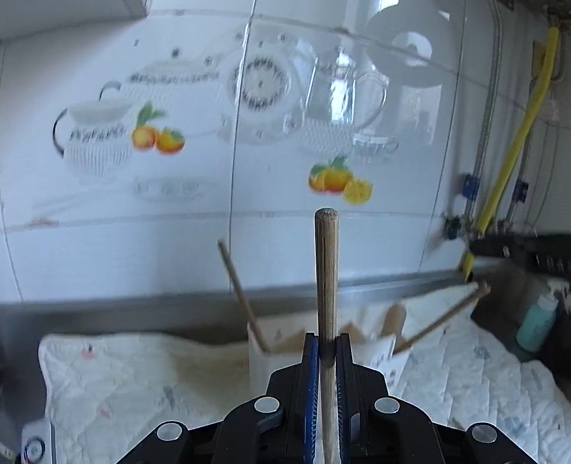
Would the spot at (x=353, y=47) be farther from the viewpoint than the spot at (x=246, y=293)? (yes/no)
no
Would the spot at (x=500, y=377) be farther from the viewpoint than the spot at (x=202, y=23)? (yes/no)
yes
Would the spot at (x=72, y=246) be farther from the viewpoint than the spot at (x=343, y=203)? (yes/no)
no
Find the depth of the spot at (x=103, y=288).
374 mm
